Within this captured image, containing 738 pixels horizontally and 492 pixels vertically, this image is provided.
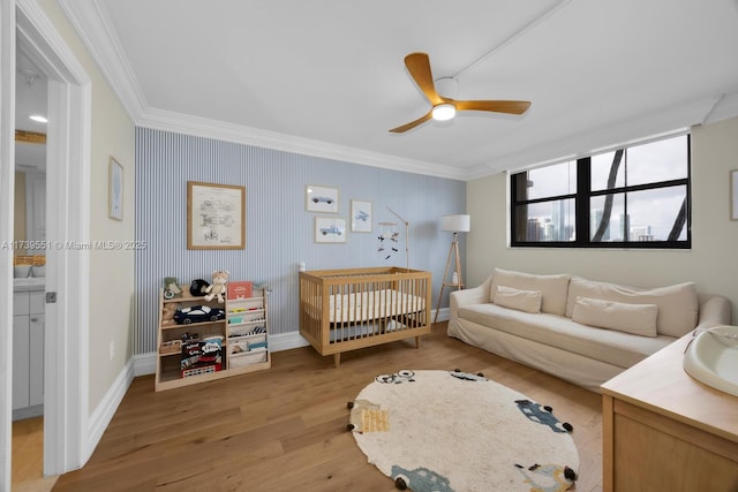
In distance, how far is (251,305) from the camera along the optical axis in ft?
9.14

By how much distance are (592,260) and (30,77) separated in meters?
4.92

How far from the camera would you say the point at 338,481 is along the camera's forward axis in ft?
4.70

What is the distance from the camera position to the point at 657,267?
2734 millimetres

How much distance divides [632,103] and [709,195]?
1.02m

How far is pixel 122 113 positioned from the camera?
216 cm

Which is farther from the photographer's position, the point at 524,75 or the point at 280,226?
the point at 280,226

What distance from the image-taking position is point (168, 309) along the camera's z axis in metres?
2.51

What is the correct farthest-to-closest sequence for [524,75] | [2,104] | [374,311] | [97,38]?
[374,311] > [524,75] > [97,38] > [2,104]

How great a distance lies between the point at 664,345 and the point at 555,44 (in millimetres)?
2279

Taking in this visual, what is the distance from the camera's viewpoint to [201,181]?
2760 millimetres

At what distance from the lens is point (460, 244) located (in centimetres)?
456

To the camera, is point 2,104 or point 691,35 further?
point 691,35

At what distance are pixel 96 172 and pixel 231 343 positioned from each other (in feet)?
5.41

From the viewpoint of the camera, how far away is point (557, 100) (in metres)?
2.37

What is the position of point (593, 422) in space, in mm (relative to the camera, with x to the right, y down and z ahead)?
(1476, 1161, 1882)

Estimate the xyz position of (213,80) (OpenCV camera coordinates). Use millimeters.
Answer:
(-1132, -1212, 2086)

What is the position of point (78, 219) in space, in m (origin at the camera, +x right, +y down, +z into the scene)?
(-1.50, -0.14, 1.48)

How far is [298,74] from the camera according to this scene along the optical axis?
2021 mm

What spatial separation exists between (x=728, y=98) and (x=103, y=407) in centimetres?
503

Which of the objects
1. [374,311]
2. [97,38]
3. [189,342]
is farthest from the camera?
[374,311]

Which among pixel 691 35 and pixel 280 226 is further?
pixel 280 226

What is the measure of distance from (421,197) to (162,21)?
10.7ft
